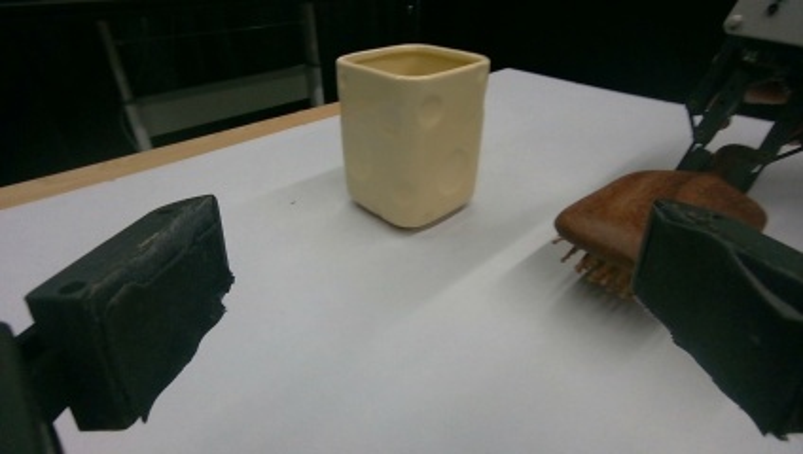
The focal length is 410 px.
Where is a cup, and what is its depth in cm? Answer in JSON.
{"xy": [411, 86], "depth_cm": 23.3}
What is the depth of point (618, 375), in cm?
19.9
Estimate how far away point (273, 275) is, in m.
0.26
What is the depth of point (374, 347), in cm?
21.1
